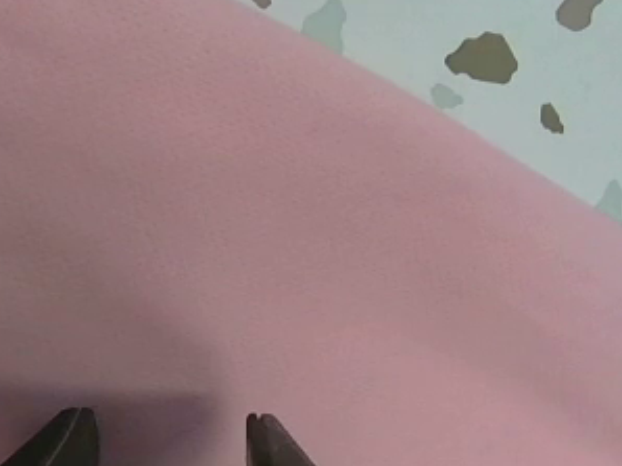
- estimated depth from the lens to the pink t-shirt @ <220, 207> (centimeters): 16
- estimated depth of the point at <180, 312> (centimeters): 15
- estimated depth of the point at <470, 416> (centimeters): 19
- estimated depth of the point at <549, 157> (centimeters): 20
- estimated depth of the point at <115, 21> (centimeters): 14
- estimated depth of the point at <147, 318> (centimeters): 15
